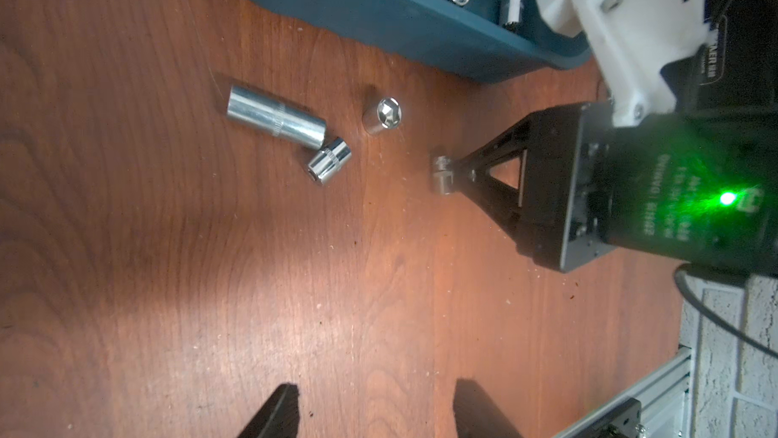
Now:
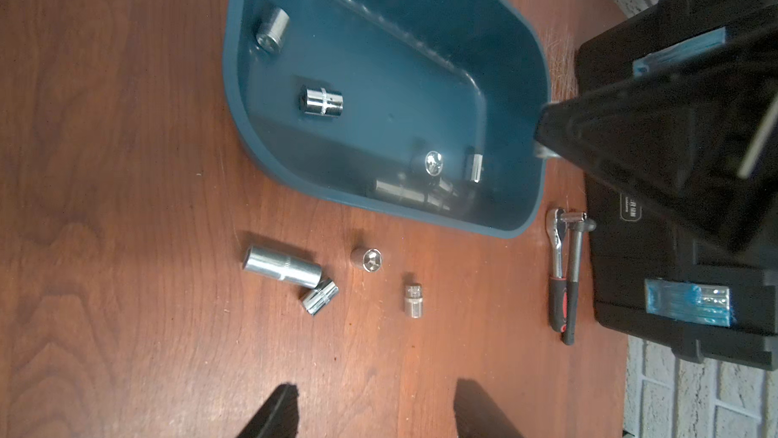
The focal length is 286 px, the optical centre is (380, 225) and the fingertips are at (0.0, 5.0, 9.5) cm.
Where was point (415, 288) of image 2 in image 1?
[444, 159]
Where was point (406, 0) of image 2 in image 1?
out of view
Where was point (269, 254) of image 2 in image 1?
[256, 97]
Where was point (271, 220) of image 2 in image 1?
[257, 63]
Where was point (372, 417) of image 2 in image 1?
[404, 311]
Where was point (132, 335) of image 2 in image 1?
[103, 198]
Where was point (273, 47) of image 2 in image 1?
out of view
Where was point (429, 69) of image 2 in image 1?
out of view
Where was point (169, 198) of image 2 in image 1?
[117, 20]
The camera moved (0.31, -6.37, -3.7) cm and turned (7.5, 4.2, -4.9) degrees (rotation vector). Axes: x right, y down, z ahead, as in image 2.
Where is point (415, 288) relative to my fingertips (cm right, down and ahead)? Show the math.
Match in image 1: (444, 159)
Lens distortion: small, but non-square pixels can throw off triangulation
Estimated depth ≈ 24.7 cm
Right of the camera ≈ 3.0 cm
Down from the camera ≈ 5.1 cm
Offset = (right, down, depth) − fingertips = (3.0, 5.1, 24.7) − (0.0, 5.0, 9.5) = (3.0, 0.1, 15.2) cm
Between the fingers? no
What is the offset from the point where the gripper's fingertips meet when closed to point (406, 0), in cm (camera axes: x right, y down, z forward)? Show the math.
Match in image 1: out of view, so can't triangulate
Estimated depth ≈ 21.8 cm
Right of the camera ≈ 2.0 cm
Down from the camera ≈ -16.1 cm
Offset = (right, down, depth) − fingertips = (2.0, -16.1, 21.8) − (0.0, 5.0, 9.5) = (2.0, -21.1, 12.3) cm
Between the fingers? no
